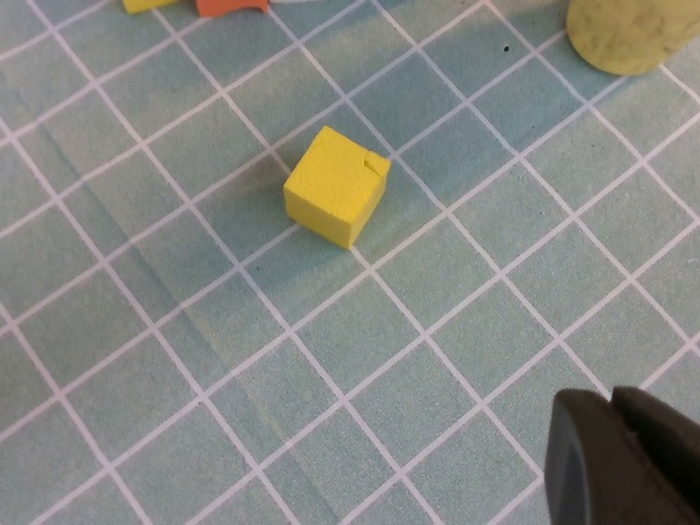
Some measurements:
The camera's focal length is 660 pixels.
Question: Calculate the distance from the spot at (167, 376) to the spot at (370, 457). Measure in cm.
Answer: about 9.9 cm

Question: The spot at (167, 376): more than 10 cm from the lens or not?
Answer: yes

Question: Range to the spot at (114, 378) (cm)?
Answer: about 30.6 cm

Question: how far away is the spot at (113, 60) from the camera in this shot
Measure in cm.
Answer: about 36.0 cm

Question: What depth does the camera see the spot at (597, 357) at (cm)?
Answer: about 31.9 cm

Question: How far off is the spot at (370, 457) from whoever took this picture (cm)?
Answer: about 29.9 cm

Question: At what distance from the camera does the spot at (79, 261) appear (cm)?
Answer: about 32.4 cm

